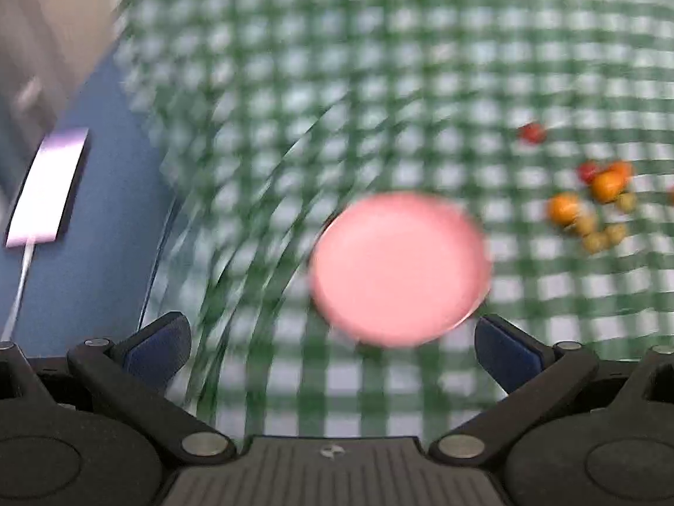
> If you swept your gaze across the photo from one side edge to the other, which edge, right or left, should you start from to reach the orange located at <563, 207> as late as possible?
left
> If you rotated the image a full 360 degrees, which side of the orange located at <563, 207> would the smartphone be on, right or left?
left
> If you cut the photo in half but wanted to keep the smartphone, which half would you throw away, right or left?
right
